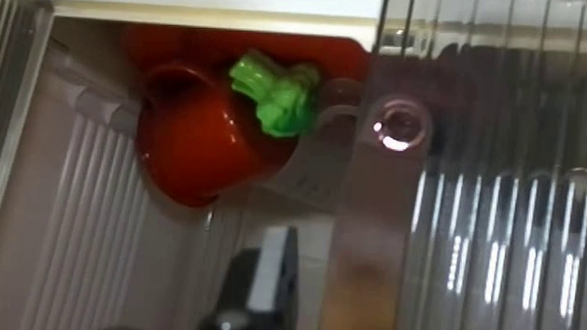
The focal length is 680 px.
Which is closer to where the photo was taken from, point (488, 171) or the red cup at (198, 141)? Tell me briefly.
=> Going with point (488, 171).
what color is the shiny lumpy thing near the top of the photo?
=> bright green
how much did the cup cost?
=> i can't tell what the cup cost from a photo.
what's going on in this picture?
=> a red cup and a bright green toy-like object are sitting in a pale compartment, with a ridged clear panel on the right and a dark blurry shape at the bottom.
